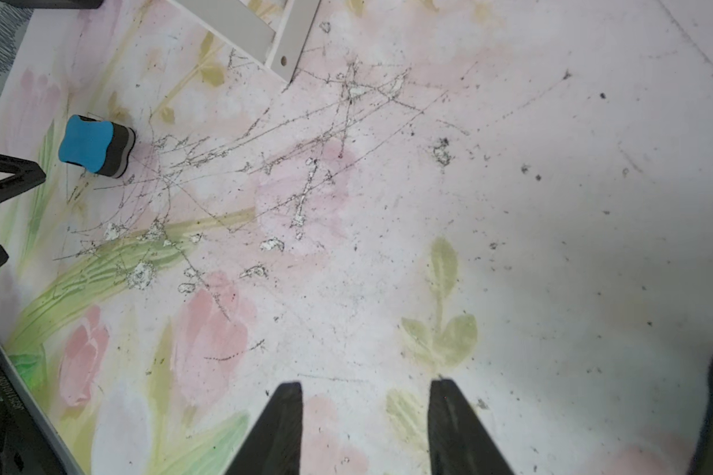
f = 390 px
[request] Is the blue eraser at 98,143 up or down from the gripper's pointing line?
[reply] In the end effector's frame, the vertical direction toward the blue eraser at 98,143 is down.
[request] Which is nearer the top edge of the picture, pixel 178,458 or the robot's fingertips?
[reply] The robot's fingertips are nearer the top of the picture than pixel 178,458.
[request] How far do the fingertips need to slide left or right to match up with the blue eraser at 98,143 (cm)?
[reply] Roughly 20.6 centimeters to the left for the blue eraser at 98,143.
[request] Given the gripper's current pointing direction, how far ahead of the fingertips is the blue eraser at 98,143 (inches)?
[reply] The blue eraser at 98,143: 8.6 inches.
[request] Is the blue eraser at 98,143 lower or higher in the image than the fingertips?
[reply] The blue eraser at 98,143 is higher in the image.
